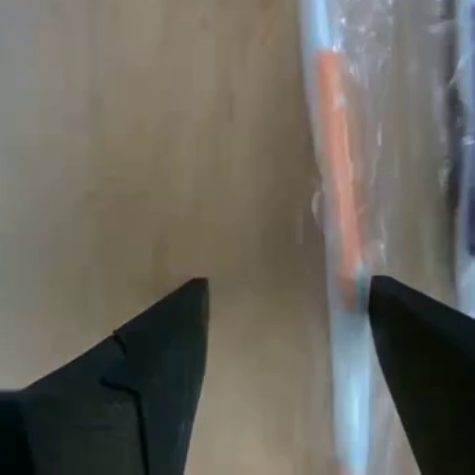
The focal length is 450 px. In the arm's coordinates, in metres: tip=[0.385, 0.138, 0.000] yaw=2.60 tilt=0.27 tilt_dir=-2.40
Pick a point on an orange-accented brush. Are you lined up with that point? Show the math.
Orange-accented brush: at (338, 215)
Spot straight below the gripper: (298, 296)
Gap right in the image ≈ 0.010 m
Gap up in the image ≈ 0.021 m
Image right, in the arm's axes = (cos(yaw), sin(yaw)) = (cos(2.60), sin(2.60)) = (-0.857, 0.516)
Image up, in the arm's axes = (-sin(yaw), cos(yaw)) = (-0.516, -0.857)
Move = gap right × image right + gap up × image up = 0.010 × (-0.857, 0.516) + 0.021 × (-0.516, -0.857) = (-0.019, -0.013) m
New position = tip + move = (0.385, 0.138) + (-0.019, -0.013) = (0.366, 0.125) m
Length of the move = √((-0.019)² + (-0.013)²) = 0.023 m
Lined up (within 0.02 m)? 0.023 ≥ 0.02, so no
